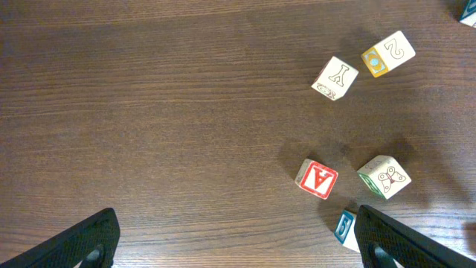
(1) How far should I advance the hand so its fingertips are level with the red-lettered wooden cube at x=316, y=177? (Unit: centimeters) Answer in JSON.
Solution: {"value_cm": 12.6}
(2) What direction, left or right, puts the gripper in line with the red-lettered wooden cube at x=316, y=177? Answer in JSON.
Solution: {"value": "right"}
